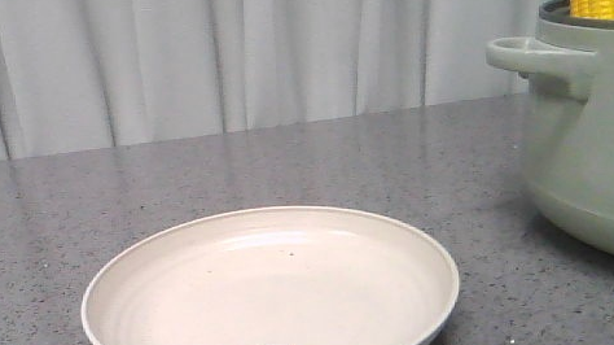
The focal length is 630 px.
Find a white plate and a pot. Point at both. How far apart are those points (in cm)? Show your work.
White plate: pixel (347, 287), depth ≈ 35.2 cm
Pot: pixel (600, 156), depth ≈ 33.3 cm
Offset in the image plane ≈ 14.6 cm
Depth offset = 35.2 - 33.3 = 1.9 cm
Straight-line distance = √(offset in the image plane² + depth offset²) = √(14.6² + 1.9²) = 14.7 cm
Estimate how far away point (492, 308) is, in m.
0.329
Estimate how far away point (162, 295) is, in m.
0.361
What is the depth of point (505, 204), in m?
0.456
